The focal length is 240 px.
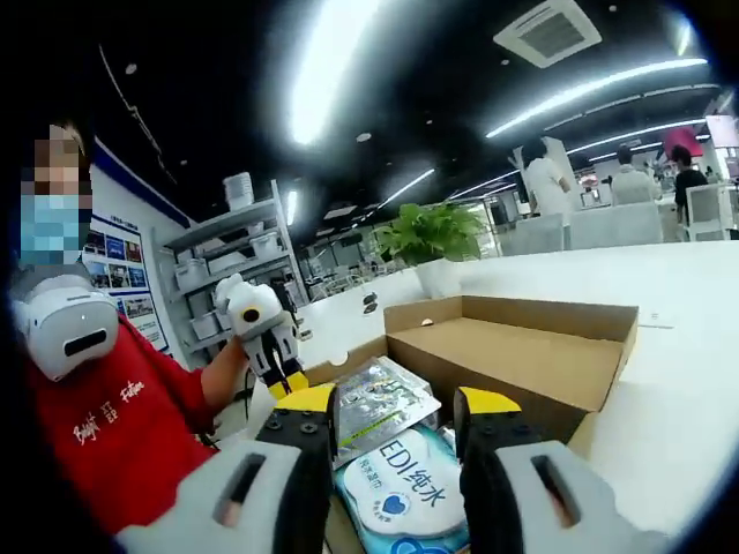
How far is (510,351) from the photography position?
0.703 ft

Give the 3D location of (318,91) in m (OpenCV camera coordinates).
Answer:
(-0.657, -1.756, 1.676)

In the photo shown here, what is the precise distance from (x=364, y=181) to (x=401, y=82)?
2.570 m

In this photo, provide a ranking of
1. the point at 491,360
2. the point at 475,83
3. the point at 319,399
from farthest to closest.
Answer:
the point at 475,83, the point at 491,360, the point at 319,399

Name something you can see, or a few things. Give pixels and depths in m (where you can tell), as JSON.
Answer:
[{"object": "potted plant", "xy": [433, 237], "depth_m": 0.730}, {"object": "wipes pack", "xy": [398, 496]}]

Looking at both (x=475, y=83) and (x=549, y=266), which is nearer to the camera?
(x=549, y=266)

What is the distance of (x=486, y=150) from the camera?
3.842 metres

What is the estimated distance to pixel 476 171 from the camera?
4446mm

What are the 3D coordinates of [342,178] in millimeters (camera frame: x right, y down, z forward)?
(-815, -1799, 3950)

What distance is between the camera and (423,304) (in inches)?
14.69

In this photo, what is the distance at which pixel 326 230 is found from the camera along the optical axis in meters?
5.213

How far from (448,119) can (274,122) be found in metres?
2.286

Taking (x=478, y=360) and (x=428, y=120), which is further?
(x=428, y=120)

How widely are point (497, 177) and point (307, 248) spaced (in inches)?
171.79

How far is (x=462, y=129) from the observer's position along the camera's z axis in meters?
3.105

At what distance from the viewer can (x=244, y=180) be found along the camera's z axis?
1.980 meters

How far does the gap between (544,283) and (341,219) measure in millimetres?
5101

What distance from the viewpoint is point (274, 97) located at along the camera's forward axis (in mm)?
1603
